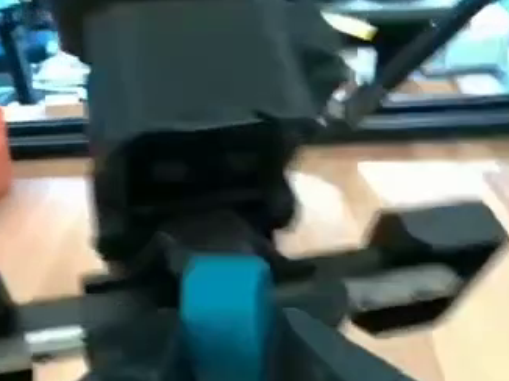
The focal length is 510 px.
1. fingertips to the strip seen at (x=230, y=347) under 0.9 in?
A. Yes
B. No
A
